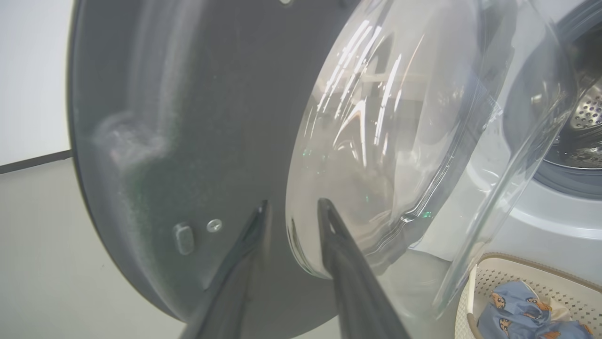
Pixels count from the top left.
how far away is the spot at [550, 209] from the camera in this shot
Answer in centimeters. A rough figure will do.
40 cm.
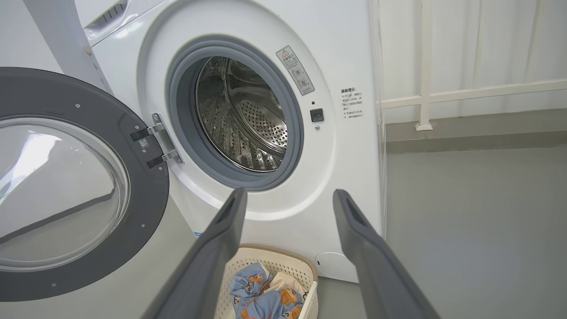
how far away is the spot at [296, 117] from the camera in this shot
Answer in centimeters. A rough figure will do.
39 cm.
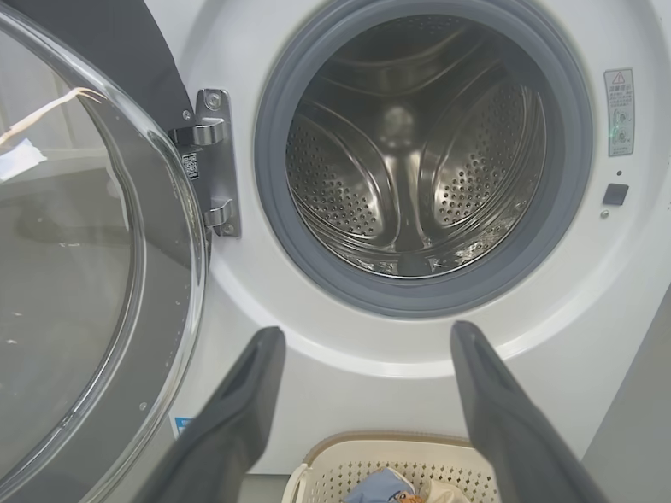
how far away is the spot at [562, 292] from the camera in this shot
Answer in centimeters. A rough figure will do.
46 cm.
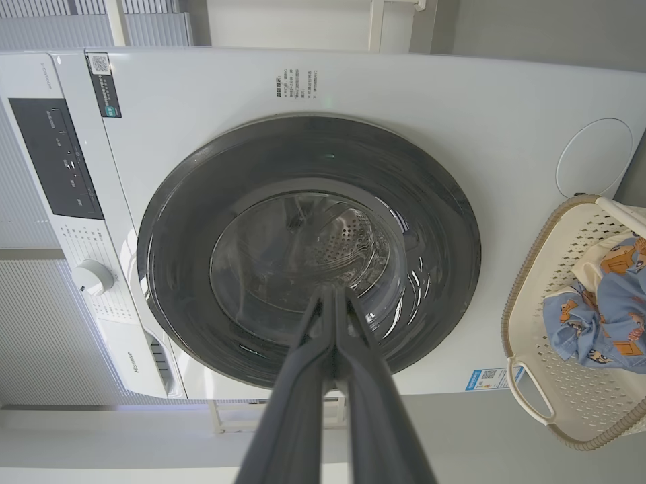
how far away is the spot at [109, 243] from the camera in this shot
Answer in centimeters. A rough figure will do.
44 cm.
